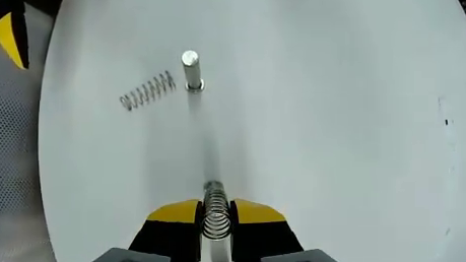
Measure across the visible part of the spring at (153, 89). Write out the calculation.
True size ≈ 5.3 cm
Endpoints: (124, 107), (172, 78)
Size in pixels = √((172 - 124)² + (107 - 78)²) = 56 px
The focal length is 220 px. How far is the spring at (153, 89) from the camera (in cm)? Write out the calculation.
Distance = focal length · true size / size in pixels = 220 · 5.3 / 56 = 20.8 cm
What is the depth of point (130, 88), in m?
0.195
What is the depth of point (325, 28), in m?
0.214
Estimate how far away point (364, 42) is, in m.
0.212
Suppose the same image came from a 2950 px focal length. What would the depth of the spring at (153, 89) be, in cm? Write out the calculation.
Distance = focal length · true size / size in pixels = 2950 · 5.3 / 56 = 279.2 cm
